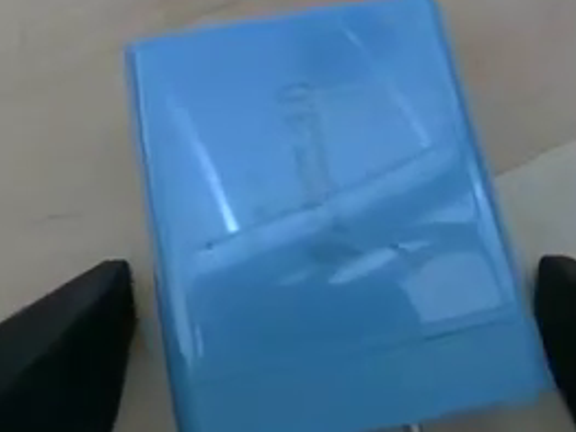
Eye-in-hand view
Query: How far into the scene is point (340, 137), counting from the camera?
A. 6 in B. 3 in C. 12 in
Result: B. 3 in
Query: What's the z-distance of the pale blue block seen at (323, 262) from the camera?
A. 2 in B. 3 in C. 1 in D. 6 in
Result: B. 3 in
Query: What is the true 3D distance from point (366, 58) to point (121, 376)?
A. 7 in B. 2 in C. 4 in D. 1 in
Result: B. 2 in
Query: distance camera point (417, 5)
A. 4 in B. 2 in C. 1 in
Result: A. 4 in
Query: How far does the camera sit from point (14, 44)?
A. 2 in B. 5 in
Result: B. 5 in
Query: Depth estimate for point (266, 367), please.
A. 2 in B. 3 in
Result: B. 3 in
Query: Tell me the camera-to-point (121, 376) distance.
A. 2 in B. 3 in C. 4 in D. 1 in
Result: C. 4 in
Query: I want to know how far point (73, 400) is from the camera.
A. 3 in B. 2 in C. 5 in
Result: A. 3 in
